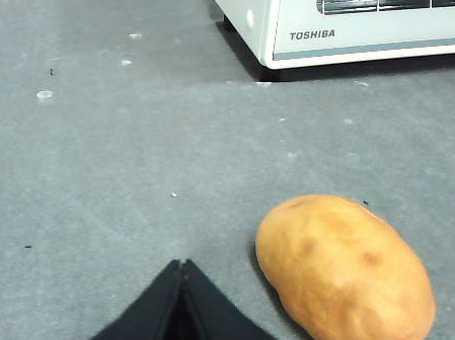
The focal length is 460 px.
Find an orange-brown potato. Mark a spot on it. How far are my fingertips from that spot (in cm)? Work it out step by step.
Where the fingertips would meet: pixel (184, 293), depth: about 12.3 cm
Orange-brown potato: pixel (346, 275), depth: about 19.5 cm
Forward = object depth - fingertip depth = 19.5 - 12.3 = 7.2 cm
Right of the fingertips: about 6.9 cm
Down from the fingertips: about 1.0 cm
Total distance = sqrt(forward^2 + right^2 + down^2) = sqrt(7.2^2 + 6.9^2 + 1.0^2) = 10.0 cm
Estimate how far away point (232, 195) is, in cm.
31.1
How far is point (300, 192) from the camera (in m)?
0.313
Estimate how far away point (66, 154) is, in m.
0.351
